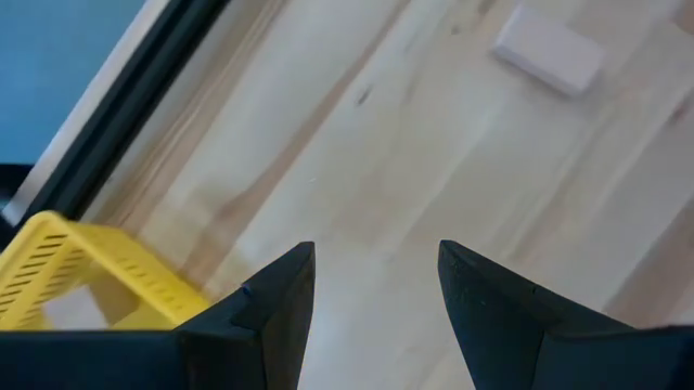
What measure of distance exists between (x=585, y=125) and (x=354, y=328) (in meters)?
0.20

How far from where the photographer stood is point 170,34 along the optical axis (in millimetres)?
214

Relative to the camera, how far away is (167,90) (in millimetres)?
225

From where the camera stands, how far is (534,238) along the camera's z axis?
0.739ft

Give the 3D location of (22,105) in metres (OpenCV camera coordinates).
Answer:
(-0.229, -0.065, 0.244)

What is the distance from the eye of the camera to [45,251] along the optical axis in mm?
191

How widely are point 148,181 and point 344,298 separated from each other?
149mm

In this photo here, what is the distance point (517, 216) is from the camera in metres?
0.23

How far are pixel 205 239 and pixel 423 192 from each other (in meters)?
0.14

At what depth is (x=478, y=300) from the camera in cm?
8.1

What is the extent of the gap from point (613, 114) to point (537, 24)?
75mm

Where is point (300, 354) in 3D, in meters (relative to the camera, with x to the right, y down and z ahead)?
(-0.012, 0.039, 0.087)

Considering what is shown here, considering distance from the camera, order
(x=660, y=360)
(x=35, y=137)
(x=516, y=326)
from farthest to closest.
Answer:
(x=35, y=137) → (x=516, y=326) → (x=660, y=360)

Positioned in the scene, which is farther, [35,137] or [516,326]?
[35,137]

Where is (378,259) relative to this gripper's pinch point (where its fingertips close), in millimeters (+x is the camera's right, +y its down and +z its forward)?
(9, 20, 118)

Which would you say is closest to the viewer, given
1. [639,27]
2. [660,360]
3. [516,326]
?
[660,360]

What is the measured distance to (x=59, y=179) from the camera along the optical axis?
21.0 centimetres

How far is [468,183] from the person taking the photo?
0.22m

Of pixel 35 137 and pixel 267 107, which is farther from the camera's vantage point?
pixel 35 137

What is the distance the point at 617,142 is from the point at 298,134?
203 mm

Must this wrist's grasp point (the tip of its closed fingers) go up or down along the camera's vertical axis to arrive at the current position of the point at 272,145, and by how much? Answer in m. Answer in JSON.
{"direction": "up", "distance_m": 0.053}

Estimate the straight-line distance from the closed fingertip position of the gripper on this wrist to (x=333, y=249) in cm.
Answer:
12.1

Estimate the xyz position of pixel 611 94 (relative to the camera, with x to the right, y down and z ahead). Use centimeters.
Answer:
(16.6, -6.6, 22.0)

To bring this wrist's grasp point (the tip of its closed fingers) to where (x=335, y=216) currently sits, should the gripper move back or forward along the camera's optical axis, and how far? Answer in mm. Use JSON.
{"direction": "forward", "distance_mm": 117}

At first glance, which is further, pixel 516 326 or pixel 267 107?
pixel 267 107

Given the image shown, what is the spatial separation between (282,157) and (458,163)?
0.368 feet

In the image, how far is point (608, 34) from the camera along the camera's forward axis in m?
0.22
